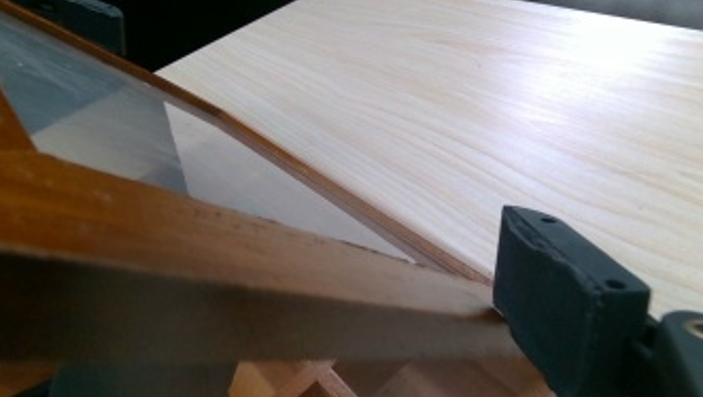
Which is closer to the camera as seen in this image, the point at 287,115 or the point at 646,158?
the point at 646,158

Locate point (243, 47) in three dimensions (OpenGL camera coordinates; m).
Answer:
(-0.133, 0.184, -0.564)

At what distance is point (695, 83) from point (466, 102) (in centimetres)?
16.4

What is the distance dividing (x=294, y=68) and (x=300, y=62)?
1.4 centimetres

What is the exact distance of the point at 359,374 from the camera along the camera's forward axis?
225 millimetres

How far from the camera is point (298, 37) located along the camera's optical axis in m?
0.55

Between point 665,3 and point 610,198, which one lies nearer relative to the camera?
point 610,198

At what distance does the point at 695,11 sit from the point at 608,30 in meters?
1.51

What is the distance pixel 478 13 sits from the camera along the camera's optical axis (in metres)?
0.51

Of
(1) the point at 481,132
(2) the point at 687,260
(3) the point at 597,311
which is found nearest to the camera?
(3) the point at 597,311

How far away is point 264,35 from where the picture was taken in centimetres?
57.9

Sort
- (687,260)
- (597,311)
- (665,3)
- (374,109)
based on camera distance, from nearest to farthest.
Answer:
1. (597,311)
2. (687,260)
3. (374,109)
4. (665,3)

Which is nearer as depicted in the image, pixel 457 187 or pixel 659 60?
pixel 457 187

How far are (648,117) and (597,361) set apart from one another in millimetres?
324

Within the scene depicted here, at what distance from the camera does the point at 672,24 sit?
153.4cm

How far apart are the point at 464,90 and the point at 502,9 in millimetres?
160

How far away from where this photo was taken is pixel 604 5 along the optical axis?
67.35 inches

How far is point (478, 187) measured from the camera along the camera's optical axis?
31.1cm

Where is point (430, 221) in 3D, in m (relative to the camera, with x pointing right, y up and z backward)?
(0.050, -0.015, -0.297)

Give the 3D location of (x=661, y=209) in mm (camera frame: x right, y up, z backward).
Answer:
(179, -6, -271)

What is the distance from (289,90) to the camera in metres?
0.46

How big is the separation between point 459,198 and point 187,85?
13.94 inches

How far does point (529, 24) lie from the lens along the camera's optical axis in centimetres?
46.4
